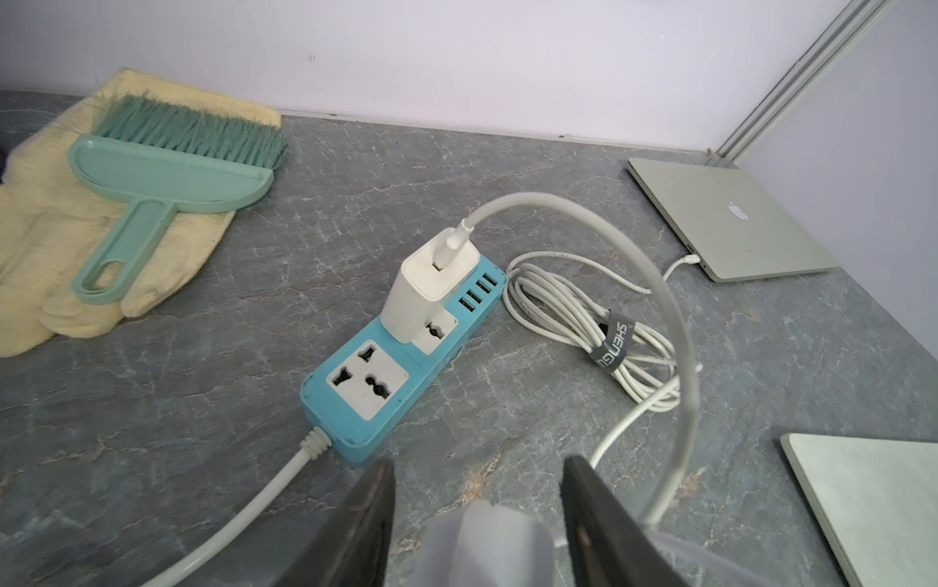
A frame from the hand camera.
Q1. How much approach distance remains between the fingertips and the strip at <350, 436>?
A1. 58 millimetres.

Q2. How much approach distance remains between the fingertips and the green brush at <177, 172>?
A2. 195 millimetres.

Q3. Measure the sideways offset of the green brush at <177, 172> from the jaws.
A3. 220 millimetres to the left.

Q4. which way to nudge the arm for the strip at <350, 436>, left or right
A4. Left.

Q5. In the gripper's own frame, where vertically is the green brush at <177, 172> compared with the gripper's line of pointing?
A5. 50 millimetres up.

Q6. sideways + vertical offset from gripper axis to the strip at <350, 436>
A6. 63 millimetres to the left; 52 millimetres down.

